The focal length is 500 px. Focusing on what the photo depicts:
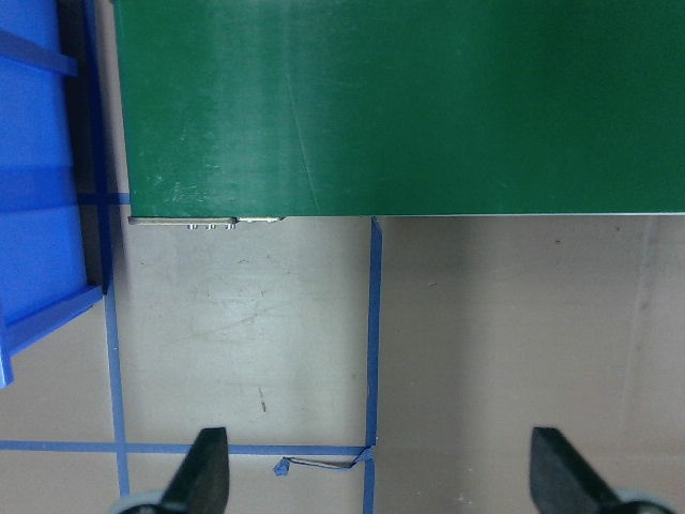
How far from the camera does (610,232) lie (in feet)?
1.43

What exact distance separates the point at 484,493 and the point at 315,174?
35.3cm

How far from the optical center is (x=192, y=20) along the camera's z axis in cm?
33.7

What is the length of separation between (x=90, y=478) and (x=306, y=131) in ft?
1.30

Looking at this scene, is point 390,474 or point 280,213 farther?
point 390,474

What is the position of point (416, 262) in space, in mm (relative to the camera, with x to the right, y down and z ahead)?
(64, 3, 441)

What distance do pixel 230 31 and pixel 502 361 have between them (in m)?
0.36

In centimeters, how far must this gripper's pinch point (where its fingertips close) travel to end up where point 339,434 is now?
33.1

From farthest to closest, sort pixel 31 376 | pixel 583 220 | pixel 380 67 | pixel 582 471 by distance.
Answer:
pixel 31 376, pixel 583 220, pixel 380 67, pixel 582 471

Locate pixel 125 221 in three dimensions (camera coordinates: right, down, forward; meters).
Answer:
(-0.192, -0.033, 0.433)

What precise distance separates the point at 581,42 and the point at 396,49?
0.13 m

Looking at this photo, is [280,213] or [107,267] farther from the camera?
[107,267]

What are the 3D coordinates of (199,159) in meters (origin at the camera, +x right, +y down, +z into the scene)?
(-0.104, -0.072, 0.355)

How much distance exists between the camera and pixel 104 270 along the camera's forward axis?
441mm

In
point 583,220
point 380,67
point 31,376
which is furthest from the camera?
point 31,376

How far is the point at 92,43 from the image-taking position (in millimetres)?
405

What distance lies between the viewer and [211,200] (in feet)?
1.18

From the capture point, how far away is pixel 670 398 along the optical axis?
0.47 meters

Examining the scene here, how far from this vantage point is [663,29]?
340 millimetres

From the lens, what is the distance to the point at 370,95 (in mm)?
348

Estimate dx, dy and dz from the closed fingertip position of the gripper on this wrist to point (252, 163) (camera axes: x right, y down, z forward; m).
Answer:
(-0.079, -0.126, 0.196)

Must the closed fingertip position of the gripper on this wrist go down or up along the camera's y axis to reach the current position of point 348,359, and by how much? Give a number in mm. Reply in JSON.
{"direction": "down", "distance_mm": 35}

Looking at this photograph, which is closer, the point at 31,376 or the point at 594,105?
the point at 594,105

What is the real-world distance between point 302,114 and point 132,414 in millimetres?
325

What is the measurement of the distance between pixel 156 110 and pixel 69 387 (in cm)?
28.1

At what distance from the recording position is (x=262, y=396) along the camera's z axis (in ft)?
1.53

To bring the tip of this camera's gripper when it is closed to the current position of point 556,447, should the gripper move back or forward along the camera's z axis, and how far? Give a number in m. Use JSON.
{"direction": "back", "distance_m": 0.030}
